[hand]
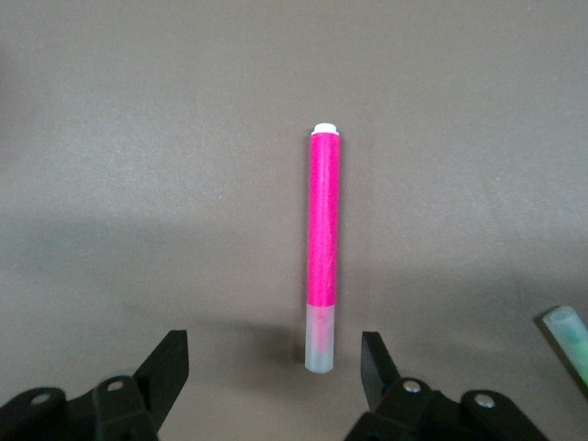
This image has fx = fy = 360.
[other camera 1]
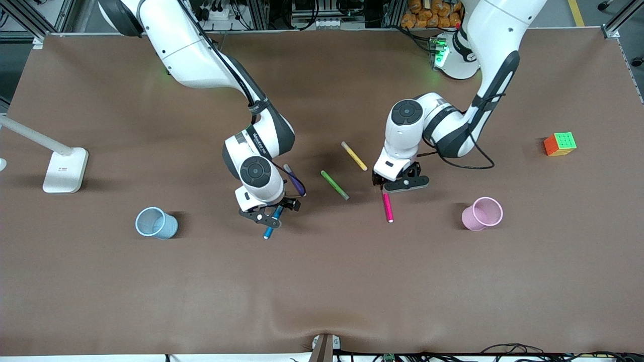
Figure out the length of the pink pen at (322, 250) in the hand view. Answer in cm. ~13.4 cm
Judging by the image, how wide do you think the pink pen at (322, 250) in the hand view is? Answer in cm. ~1.6 cm
